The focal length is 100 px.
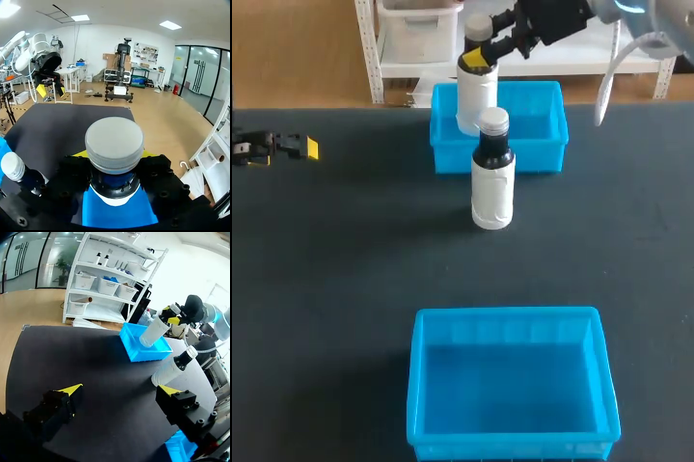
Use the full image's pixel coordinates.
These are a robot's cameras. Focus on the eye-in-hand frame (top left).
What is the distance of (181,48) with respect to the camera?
2879 millimetres

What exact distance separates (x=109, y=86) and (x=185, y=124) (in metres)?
2.268

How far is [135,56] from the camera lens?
357.1 centimetres

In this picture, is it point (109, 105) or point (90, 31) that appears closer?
point (109, 105)

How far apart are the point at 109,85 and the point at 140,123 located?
5.659ft

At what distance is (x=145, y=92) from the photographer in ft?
10.590

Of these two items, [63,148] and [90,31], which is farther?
[90,31]

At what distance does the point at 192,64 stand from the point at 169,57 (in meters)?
1.301

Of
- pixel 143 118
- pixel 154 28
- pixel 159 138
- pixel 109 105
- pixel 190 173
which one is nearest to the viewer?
pixel 190 173

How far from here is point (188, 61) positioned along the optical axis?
2.700 metres

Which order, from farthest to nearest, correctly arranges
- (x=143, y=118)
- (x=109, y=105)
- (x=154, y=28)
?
(x=154, y=28) > (x=109, y=105) > (x=143, y=118)

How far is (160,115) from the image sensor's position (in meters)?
2.093

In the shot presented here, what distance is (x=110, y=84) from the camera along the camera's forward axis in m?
3.184

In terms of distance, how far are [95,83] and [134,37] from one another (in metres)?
2.469

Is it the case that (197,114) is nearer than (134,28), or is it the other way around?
(197,114)

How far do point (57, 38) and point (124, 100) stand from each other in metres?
3.865

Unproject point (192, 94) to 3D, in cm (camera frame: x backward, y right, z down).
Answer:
(-280.6, 279.5, -73.6)

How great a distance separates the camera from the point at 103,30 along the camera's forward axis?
289.5cm

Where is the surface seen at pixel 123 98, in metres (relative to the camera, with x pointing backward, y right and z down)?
(-2.392, 0.210, -0.406)

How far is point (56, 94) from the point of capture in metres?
2.456

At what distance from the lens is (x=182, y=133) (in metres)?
1.612

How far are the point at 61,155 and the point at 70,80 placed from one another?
1906mm

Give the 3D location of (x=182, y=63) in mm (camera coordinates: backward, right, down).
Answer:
(-3103, 2762, -2123)
